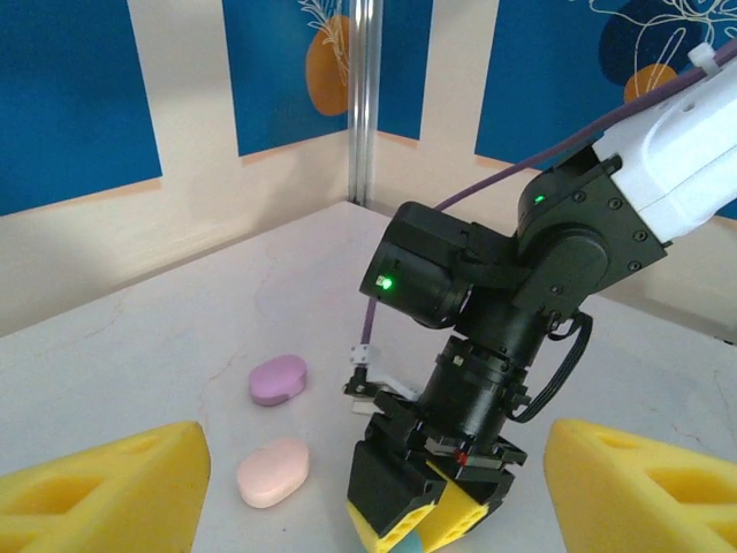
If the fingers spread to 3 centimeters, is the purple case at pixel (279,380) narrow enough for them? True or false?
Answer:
False.
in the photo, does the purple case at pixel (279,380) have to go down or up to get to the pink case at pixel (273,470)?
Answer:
Down.
